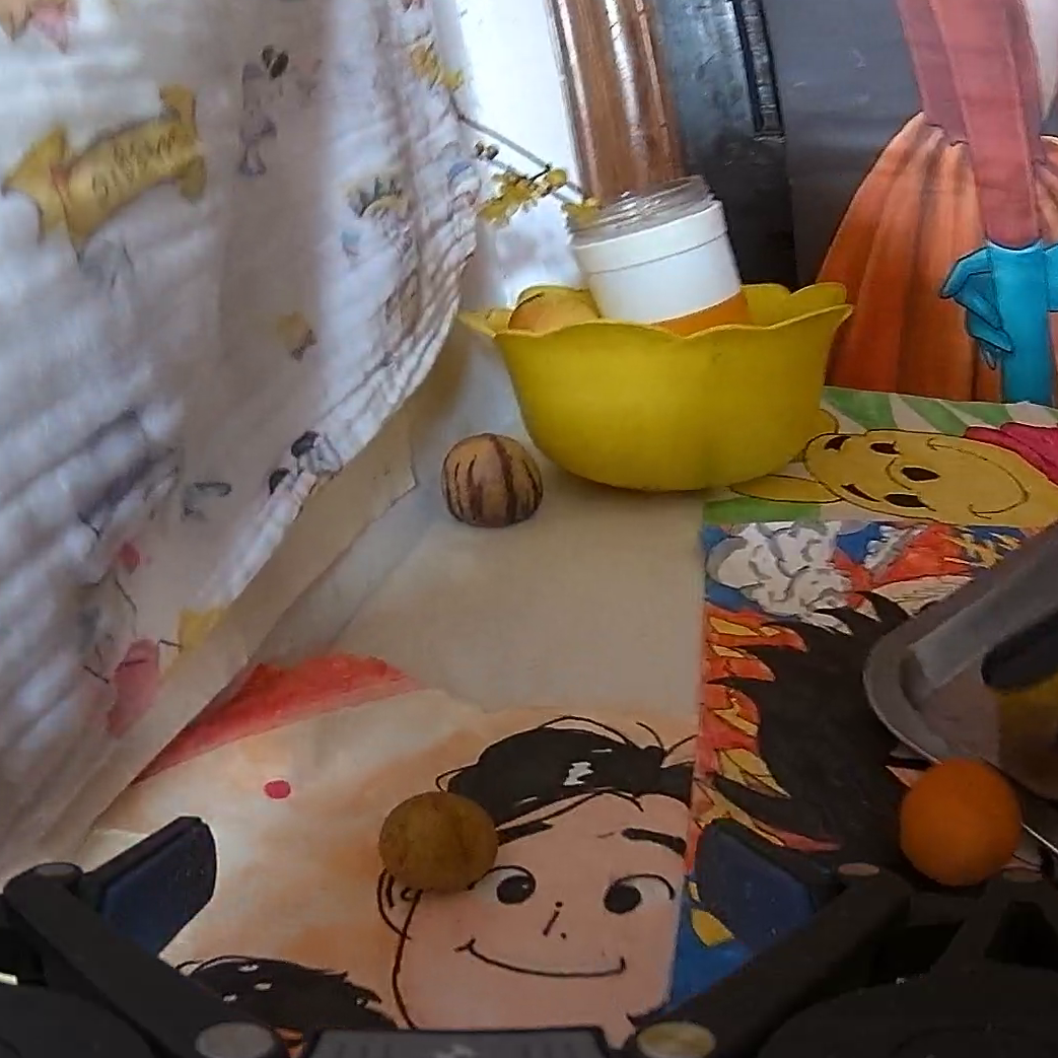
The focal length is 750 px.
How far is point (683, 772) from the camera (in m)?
0.212
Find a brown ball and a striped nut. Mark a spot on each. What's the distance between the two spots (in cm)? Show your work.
Brown ball: pixel (436, 838), depth ≈ 18.0 cm
Striped nut: pixel (491, 476), depth ≈ 36.8 cm
Offset in the image plane ≈ 13.2 cm
Depth offset = 36.8 − 18.0 = 18.8 cm
Total distance = √(offset in the image plane² + depth offset²) = √(13.2² + 18.8²) = 23.0 cm
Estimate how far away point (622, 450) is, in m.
0.358
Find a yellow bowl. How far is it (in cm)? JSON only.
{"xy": [661, 410], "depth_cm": 33.3}
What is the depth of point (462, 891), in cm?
18.6
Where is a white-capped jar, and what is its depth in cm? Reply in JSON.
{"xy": [657, 259], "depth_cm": 32.0}
